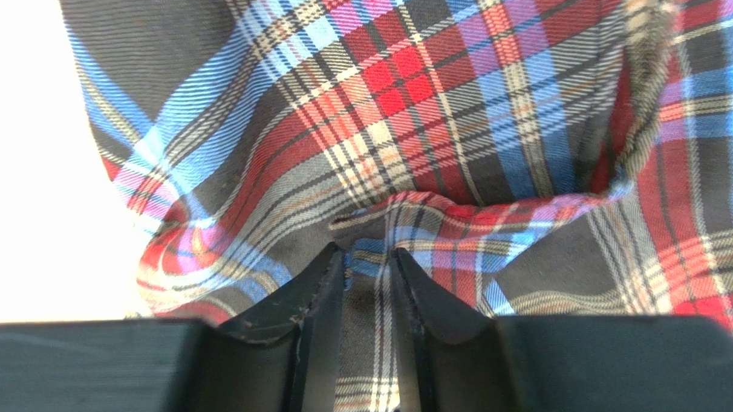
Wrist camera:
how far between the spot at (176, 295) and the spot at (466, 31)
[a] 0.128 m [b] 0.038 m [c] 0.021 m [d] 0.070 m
[a] 0.128 m
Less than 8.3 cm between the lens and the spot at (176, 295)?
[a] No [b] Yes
[a] No
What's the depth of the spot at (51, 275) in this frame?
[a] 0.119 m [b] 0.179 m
[b] 0.179 m
